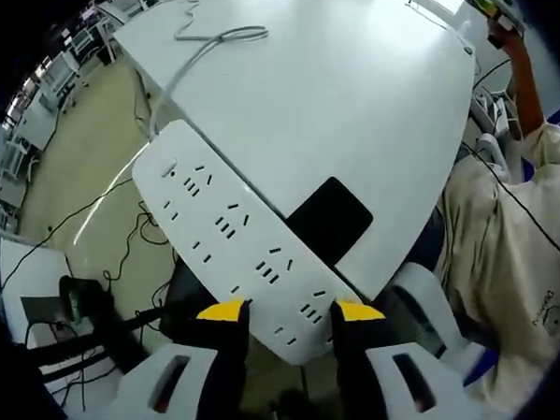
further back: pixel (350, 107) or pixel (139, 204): Pixel (139, 204).
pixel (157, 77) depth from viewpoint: 186 mm.
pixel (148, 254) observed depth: 847 mm.
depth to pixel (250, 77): 181 mm.
